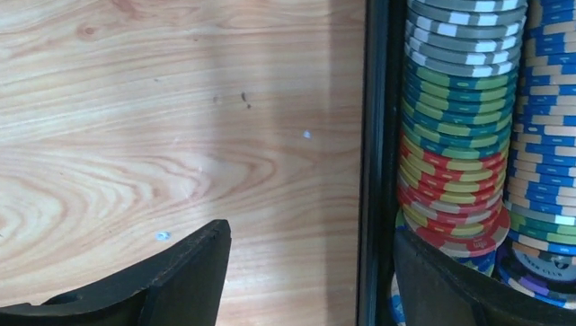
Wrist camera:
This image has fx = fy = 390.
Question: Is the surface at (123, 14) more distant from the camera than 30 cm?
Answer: no

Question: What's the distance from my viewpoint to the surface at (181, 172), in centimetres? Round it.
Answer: 18 cm

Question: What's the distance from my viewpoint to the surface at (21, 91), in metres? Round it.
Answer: 0.18 m

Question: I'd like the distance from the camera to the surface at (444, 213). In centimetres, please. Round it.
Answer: 14 cm

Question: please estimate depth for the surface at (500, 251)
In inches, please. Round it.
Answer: 6 in

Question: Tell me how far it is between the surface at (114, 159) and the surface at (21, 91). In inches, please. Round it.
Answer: 2 in

